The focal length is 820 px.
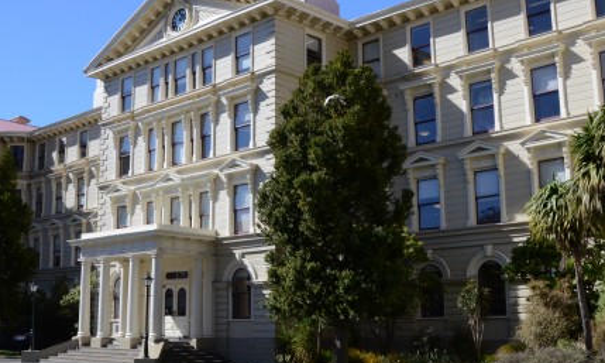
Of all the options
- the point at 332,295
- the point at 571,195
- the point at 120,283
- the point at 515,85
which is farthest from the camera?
the point at 120,283

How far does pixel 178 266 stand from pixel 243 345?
555 cm

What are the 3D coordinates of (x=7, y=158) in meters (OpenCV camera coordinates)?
(-17.00, -1.29, 46.30)

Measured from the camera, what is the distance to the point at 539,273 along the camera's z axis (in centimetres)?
2863

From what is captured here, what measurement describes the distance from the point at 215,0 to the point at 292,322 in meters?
15.9

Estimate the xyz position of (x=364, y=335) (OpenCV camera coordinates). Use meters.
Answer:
(2.47, 6.19, 33.66)

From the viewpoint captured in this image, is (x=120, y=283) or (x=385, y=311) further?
(x=120, y=283)

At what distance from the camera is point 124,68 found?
141 ft

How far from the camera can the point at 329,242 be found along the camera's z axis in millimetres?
27391

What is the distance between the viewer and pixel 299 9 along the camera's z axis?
35.6 metres

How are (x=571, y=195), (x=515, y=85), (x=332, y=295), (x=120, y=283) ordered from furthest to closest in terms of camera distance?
(x=120, y=283) → (x=515, y=85) → (x=332, y=295) → (x=571, y=195)

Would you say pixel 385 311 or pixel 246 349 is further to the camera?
pixel 246 349

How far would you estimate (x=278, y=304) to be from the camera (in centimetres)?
2824

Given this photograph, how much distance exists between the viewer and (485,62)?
33.0m

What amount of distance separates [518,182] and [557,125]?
2576 millimetres

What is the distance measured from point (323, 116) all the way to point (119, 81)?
1861 cm

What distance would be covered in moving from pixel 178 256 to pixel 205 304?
7.88ft

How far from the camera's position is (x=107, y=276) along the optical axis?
3798cm

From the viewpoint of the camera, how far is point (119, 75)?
43641mm

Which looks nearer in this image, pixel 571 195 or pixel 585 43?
pixel 571 195

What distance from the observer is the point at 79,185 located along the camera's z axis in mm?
54752

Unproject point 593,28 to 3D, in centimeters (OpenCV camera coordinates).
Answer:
(1044, -551, 3026)

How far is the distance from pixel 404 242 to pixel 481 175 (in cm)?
601
